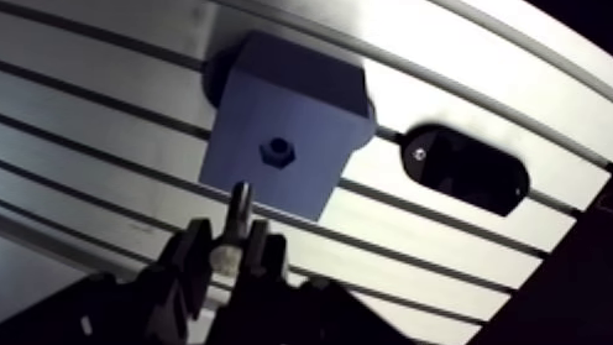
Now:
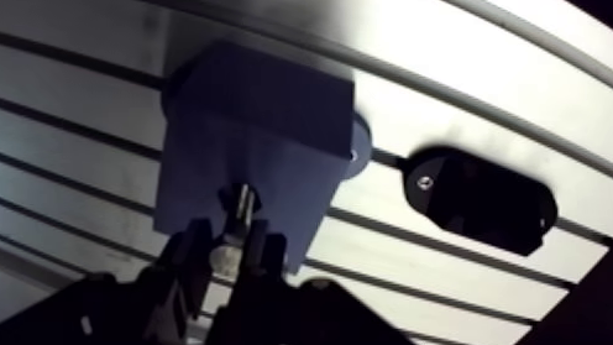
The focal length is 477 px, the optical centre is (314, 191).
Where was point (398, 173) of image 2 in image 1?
[397, 147]
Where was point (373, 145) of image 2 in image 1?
[377, 122]
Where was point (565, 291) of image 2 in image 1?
[539, 259]
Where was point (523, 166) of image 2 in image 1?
[500, 142]
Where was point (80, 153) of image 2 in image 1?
[118, 128]
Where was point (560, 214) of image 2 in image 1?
[532, 185]
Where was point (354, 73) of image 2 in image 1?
[363, 61]
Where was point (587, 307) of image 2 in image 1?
[562, 316]
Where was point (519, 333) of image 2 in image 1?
[499, 301]
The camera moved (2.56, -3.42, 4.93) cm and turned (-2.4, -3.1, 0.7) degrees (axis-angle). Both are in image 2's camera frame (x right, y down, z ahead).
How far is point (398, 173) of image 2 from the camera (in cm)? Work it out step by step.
Same point in image 1: (397, 147)
Lens distortion: small
With the camera's turn undone = (397, 147) rotated by (2.4, 3.1, -0.7) degrees = (424, 125)
Shift in y = 125 - 173 = -48 px
Pixels from centre = 125 - 191 = -66 px
Depth = (focal length · move down - pixels from centre · move ahead) / shift = (477 · (-3.42) - (-66) · 4.93) / (-48) = (-1631.34 - (-325.38)) / (-48) = -1305.96 / (-48) = 27.2 cm
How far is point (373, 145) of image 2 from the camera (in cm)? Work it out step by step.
Same point in image 1: (377, 122)
Lens distortion: small
With the camera's turn undone = (377, 122) rotated by (2.4, 3.1, -0.7) degrees = (403, 100)
Shift in y = 100 - 145 = -45 px
Pixels from centre = 100 - 191 = -91 px
Depth = (focal length · move down - pixels from centre · move ahead) / shift = (477 · (-3.42) - (-91) · 4.93) / (-45) = (-1631.34 - (-448.63)) / (-45) = -1182.71 / (-45) = 26.3 cm
